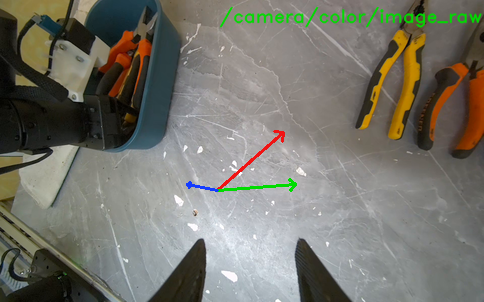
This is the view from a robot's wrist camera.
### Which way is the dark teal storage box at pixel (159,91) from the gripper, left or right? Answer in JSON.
{"estimate": "left"}

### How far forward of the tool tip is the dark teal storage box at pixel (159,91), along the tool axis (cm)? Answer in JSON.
{"estimate_cm": 21.5}

